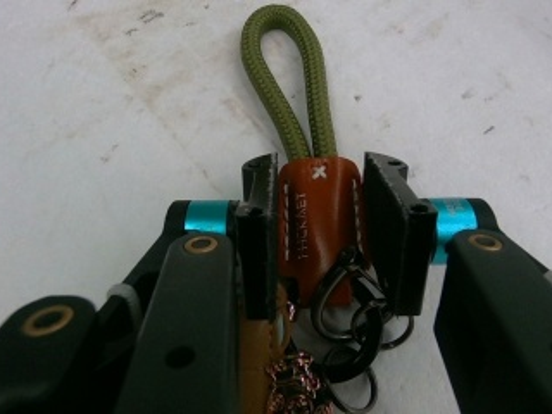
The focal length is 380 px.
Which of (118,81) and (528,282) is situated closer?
(528,282)

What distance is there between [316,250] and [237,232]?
0.022 meters

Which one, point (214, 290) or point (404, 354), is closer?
point (214, 290)

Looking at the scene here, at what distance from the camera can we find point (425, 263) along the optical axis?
0.070 meters

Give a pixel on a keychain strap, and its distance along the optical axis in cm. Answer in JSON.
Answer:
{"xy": [314, 216], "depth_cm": 8.7}

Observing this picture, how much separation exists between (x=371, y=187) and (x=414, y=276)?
0.080ft

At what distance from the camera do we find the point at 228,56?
0.425 feet

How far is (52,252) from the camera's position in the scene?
0.104 meters

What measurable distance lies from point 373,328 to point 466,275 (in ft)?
0.128

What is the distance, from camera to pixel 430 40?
0.131m

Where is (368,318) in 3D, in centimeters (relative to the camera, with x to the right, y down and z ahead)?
(2.3, 2.8, 9.2)

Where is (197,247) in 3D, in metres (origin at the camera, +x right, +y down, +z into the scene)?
(-0.014, 0.007, 0.067)

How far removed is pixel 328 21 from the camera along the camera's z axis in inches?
5.33

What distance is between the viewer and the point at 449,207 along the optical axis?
0.073 meters

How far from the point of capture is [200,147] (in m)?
0.116

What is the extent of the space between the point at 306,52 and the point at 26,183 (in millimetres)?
95

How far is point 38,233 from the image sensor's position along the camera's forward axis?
0.350 ft

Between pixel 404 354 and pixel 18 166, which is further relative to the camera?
pixel 18 166
